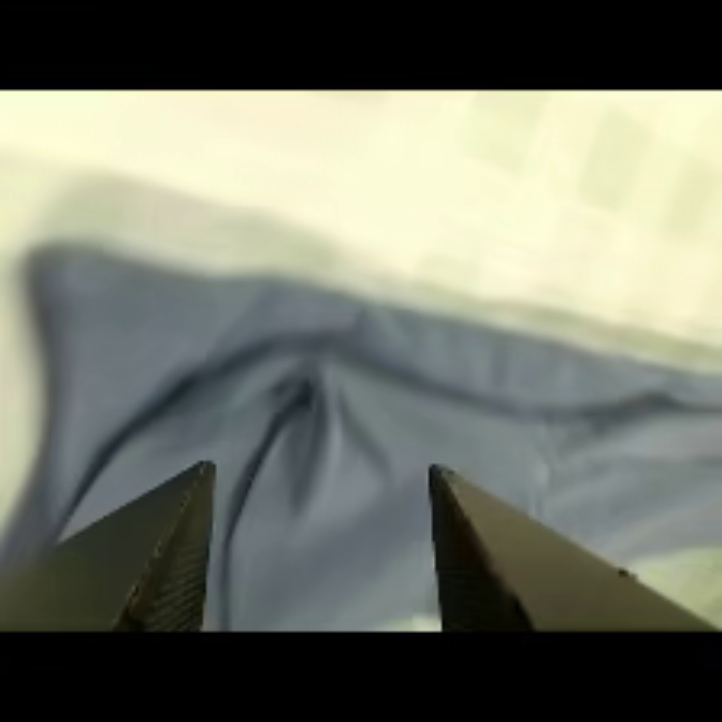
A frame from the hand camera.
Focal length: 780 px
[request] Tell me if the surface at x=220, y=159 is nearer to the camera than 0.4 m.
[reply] Yes.
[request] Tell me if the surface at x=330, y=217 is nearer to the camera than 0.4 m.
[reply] Yes.
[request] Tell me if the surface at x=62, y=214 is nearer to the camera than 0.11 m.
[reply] No.
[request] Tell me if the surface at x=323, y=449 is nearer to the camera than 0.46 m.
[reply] Yes.
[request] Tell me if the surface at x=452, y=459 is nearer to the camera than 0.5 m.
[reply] Yes.
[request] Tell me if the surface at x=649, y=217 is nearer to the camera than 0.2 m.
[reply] No.
